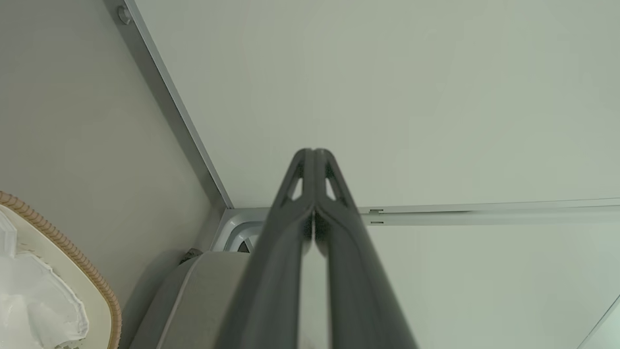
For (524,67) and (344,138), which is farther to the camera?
(344,138)

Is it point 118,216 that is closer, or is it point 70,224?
point 70,224

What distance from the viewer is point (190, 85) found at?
658 millimetres

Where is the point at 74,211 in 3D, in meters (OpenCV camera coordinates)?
(-0.390, 0.062, 0.528)

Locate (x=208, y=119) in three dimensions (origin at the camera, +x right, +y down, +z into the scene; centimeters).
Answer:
(-22.7, -12.6, 71.6)

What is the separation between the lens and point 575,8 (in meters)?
0.465

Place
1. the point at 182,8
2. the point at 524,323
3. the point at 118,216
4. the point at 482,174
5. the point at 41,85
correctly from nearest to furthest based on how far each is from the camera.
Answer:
the point at 41,85 → the point at 182,8 → the point at 118,216 → the point at 482,174 → the point at 524,323

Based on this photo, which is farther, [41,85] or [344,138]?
[344,138]

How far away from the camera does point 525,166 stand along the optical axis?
0.706 meters

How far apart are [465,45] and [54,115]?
689 millimetres

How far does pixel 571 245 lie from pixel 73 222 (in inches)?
44.67

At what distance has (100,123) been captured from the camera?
578mm

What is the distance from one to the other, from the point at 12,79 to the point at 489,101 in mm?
788

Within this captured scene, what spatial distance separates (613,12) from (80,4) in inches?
34.86

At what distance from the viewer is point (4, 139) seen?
1.381ft

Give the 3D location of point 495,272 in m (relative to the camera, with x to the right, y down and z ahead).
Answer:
(0.548, 0.286, 0.978)

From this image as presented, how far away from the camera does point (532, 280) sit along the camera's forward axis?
98.7cm

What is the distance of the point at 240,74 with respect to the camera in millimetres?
627

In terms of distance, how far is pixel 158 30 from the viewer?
58.0cm

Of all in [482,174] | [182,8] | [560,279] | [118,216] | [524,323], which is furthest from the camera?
[524,323]

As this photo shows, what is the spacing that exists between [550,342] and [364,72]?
1.328 meters

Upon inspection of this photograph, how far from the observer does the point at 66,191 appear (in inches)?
20.21

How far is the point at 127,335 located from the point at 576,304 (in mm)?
1275
